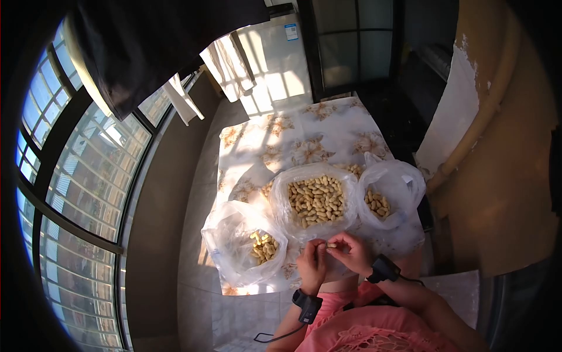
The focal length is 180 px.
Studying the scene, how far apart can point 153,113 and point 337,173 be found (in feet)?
6.700

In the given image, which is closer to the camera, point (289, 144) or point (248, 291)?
point (248, 291)

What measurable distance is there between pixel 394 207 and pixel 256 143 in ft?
1.698

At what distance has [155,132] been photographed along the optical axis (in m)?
1.049

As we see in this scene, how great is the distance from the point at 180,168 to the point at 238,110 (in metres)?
0.887

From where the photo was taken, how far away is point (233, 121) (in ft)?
5.401

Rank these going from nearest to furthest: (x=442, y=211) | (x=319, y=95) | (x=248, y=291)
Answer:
(x=248, y=291) < (x=442, y=211) < (x=319, y=95)

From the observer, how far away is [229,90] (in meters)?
0.986

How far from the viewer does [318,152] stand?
1.910ft

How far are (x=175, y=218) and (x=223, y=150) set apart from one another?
816 millimetres

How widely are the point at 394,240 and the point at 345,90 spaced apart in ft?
4.190

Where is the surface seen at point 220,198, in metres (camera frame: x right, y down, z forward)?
(-0.237, 0.089, 0.564)

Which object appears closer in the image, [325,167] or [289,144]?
[325,167]

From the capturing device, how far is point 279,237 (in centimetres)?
42.7

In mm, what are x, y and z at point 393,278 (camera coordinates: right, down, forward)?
(216, 223, 282)

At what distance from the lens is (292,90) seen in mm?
1176

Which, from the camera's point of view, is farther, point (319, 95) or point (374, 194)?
point (319, 95)

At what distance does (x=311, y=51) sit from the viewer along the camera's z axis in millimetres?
1008

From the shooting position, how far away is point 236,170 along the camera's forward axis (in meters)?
0.607

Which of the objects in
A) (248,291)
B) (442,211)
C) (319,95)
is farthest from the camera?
(319,95)

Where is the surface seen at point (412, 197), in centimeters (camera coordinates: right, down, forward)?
(33.7, 6.8, 41.0)

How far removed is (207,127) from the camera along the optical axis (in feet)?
5.303

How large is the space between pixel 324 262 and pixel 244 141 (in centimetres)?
51.8
